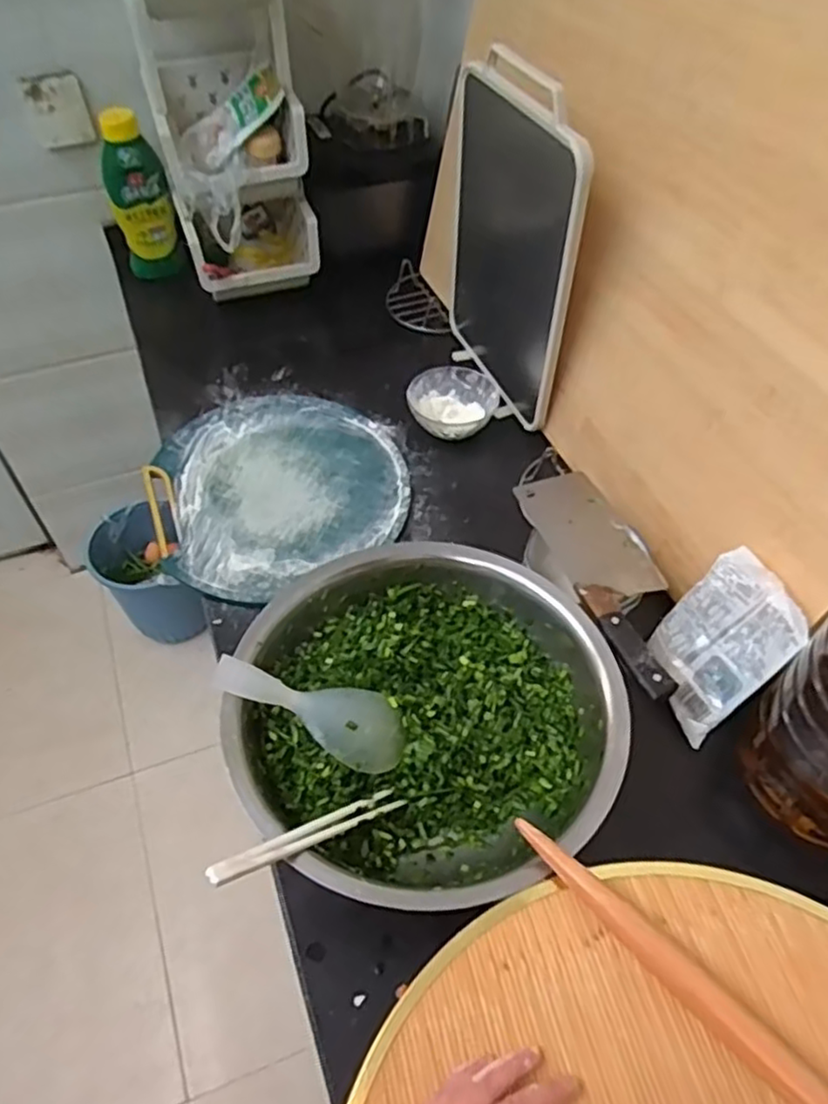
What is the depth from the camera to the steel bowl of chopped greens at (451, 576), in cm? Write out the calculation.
Opposite edges: (219, 727), (631, 727)
Real span across the line of sight: about 37.7 cm
Span in pixels = 631 - 219 = 412 px
Focal length: about 700 px
Distance from the camera = focal length * real span / span in pixels = 700 * 37.7 / 412 = 64.1 cm
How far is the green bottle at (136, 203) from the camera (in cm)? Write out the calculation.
Opposite edges: (111, 106), (165, 277)
Real span across the line of sight: about 29.9 cm
Span in pixels = sqrt((165 - 111)^2 + (277 - 106)^2) = 179 px
Distance from the camera = focal length * real span / span in pixels = 700 * 29.9 / 179 = 116.9 cm
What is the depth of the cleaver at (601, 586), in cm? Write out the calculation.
Opposite edges: (518, 504), (676, 683)
Real span across the line of sight: about 24.0 cm
Span in pixels = sqrt((676 - 518)^2 + (683 - 504)^2) = 239 px
Distance from the camera = focal length * real span / span in pixels = 700 * 24.0 / 239 = 70.3 cm
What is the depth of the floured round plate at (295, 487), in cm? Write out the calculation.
Opposite edges: (147, 469), (408, 469)
Real span across the line of sight: about 33.9 cm
Span in pixels = 408 - 147 = 261 px
Distance from the camera = focal length * real span / span in pixels = 700 * 33.9 / 261 = 90.9 cm
